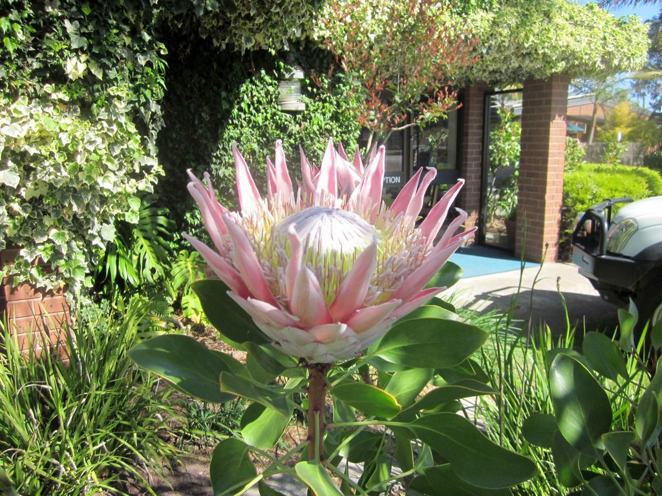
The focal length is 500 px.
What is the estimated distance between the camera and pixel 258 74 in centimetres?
521

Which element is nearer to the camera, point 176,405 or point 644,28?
point 176,405

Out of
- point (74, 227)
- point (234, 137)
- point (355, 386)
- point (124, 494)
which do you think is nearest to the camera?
point (355, 386)

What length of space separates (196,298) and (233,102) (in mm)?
2024

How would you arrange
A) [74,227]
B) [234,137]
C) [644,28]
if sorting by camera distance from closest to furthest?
[74,227], [234,137], [644,28]

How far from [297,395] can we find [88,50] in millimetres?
2770

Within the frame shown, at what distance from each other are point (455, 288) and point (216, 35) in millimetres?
3934

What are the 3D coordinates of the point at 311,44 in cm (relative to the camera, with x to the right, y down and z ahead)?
(-21, -214, 527)

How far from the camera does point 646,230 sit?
4309 mm

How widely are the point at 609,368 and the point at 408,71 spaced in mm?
4818

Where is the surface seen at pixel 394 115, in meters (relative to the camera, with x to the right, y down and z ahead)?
(0.77, -1.61, 6.10)

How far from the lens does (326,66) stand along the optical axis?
547cm

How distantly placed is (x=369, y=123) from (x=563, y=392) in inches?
192

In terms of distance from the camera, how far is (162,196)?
17.6ft

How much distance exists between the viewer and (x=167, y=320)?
14.4 feet

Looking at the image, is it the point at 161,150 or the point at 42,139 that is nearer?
the point at 42,139

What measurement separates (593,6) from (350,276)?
8542 mm

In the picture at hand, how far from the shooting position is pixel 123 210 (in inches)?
150

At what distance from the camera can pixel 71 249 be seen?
3.51 metres

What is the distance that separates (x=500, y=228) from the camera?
360 inches

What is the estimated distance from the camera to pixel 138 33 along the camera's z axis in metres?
3.64

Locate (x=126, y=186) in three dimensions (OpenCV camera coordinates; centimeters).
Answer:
(-152, -46, 372)
